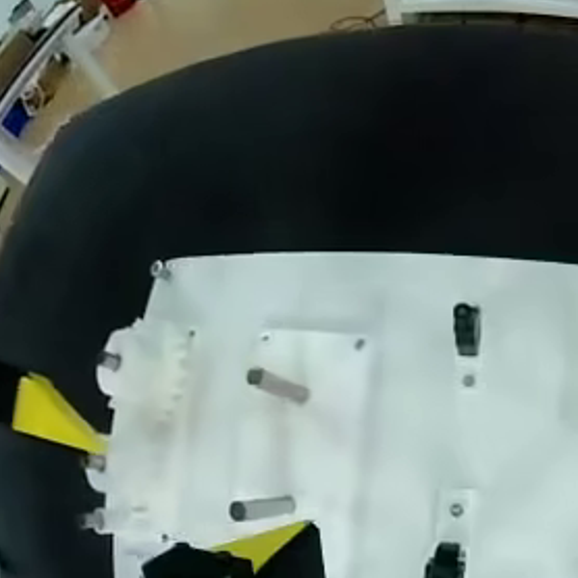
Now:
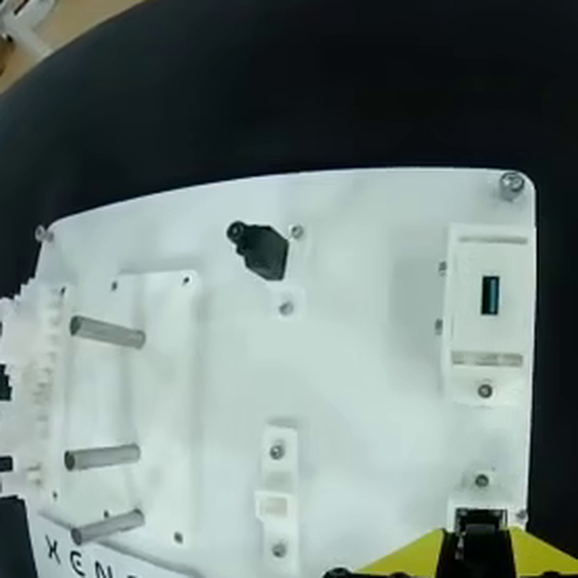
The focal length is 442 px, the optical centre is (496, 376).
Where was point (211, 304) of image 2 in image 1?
[385, 370]
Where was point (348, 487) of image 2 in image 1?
[522, 541]
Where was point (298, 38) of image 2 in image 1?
[440, 120]
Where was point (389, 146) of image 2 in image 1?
[549, 242]
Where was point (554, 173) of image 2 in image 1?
out of view
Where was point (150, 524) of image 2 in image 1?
hidden
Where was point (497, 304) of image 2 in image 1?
out of view
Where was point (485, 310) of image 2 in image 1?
out of view
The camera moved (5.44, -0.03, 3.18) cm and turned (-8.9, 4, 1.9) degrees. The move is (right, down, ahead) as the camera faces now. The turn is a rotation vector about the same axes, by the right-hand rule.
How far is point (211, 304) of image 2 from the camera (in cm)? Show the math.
Match in image 1: (385, 370)
Lens distortion: too large to triangulate
Depth ≈ 15.4 cm
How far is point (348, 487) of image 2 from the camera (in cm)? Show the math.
Match in image 1: (522, 541)
Lens distortion: too large to triangulate
Depth ≈ 15.2 cm
